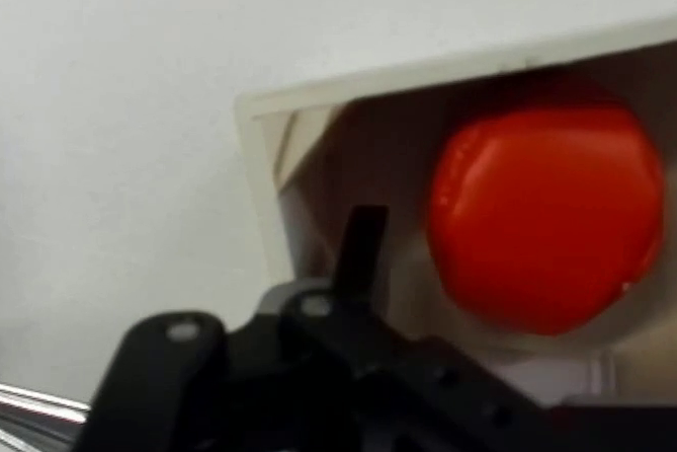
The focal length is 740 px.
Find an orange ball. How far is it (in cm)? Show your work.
Position in the image: (544, 221)
Opposite edges: (449, 294), (636, 121)
Span in pixels = √((636 − 449)² + (294 − 121)²) = 255 px
Physical span ≈ 5.2 cm
Depth = focal length × physical span ÷ span in pixels = 740 × 5.2 ÷ 255 = 15.1 cm
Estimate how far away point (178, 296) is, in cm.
19.8
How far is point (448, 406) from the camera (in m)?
0.086
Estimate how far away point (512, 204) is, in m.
0.149
